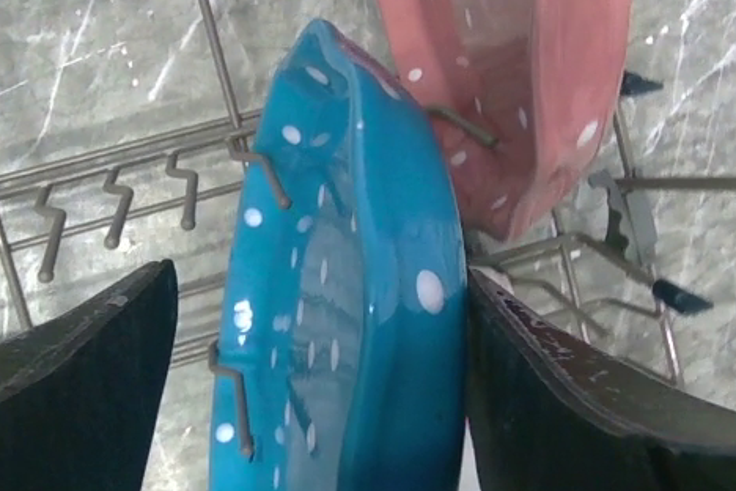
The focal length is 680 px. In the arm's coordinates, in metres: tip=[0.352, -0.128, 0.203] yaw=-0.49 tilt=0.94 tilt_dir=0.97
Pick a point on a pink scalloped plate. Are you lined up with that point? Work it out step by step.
Pink scalloped plate: pixel (532, 66)
Where the gripper would land if it went straight down: (291, 265)
Offset right in the image ~ 0.037 m
Offset up in the image ~ 0.043 m
Image right, in the arm's axes = (cos(yaw), sin(yaw)) = (cos(-0.49), sin(-0.49)) = (0.882, -0.471)
Image up, in the arm's axes = (-sin(yaw), cos(yaw)) = (0.471, 0.882)
Move = offset right * image right + offset up * image up = 0.037 * (0.882, -0.471) + 0.043 * (0.471, 0.882) = (0.053, 0.020) m
New position = tip + move = (0.352, -0.128) + (0.053, 0.020) = (0.405, -0.108) m
Distance to move = sqrt(0.053**2 + 0.020**2) = 0.057 m
Lined up (within 0.02 m)? 0.057 >= 0.02, so no
